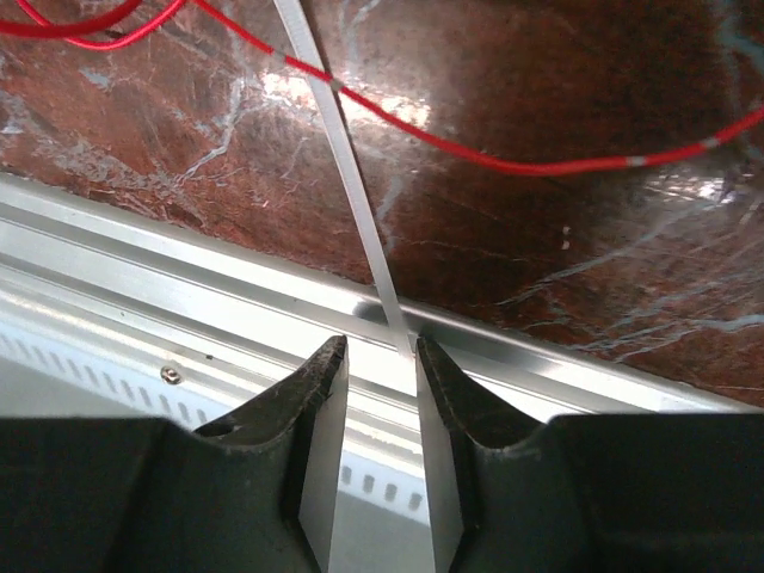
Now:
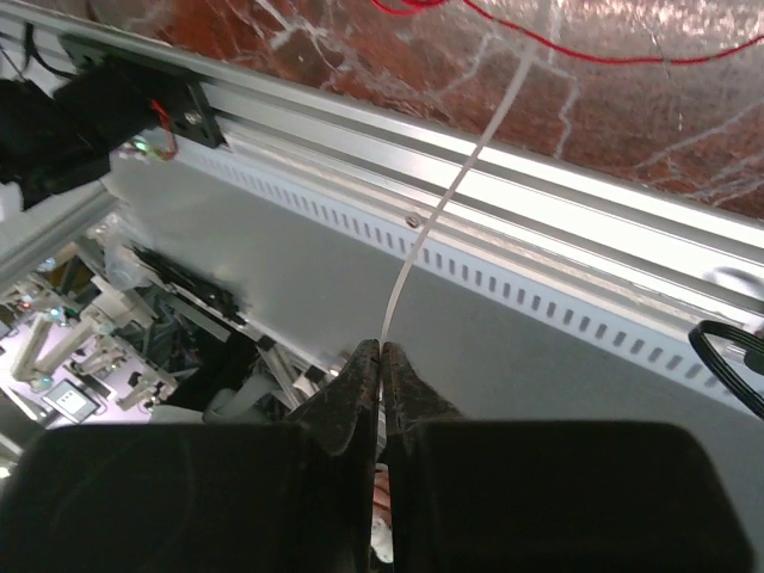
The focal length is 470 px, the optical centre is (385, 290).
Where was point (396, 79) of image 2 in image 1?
[103, 153]
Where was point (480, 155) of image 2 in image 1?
[258, 280]
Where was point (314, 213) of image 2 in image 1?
[24, 355]
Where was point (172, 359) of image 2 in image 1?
out of view
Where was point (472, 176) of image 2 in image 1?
[248, 309]
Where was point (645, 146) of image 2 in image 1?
[512, 272]
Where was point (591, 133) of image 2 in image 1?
[426, 249]
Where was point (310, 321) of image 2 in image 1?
hidden
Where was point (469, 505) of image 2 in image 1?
on the gripper
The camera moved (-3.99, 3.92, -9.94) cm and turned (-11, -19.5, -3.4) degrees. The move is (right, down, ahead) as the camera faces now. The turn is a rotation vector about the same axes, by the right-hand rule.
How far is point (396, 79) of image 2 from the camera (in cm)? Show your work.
Match in image 1: (103, 153)
Lens distortion: small
With the camera's turn undone = (103, 153) rotated by (11, 19.5, 3.4) degrees = (288, 61)
Shift in x = 288 - 396 = -108 px
Pixels from centre = 288 - 385 = -97 px
Depth = (focal length * move right - pixels from centre * move ahead) / shift = (470 * (-3.99) - (-97) * (-9.94)) / (-108) = (-1875.3 - 964.18) / (-108) = -2839.48 / (-108) = 26.3 cm
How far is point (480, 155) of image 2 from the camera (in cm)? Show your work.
Match in image 1: (258, 280)
Lens distortion: small
With the camera's turn undone = (258, 280) rotated by (11, 19.5, 3.4) degrees = (424, 186)
Shift in x = 424 - 480 = -56 px
Pixels from centre = 424 - 385 = 39 px
Depth = (focal length * move right - pixels from centre * move ahead) / shift = (470 * (-3.99) - 39 * (-9.94)) / (-56) = (-1875.3 - (-387.66)) / (-56) = -1487.64 / (-56) = 26.6 cm
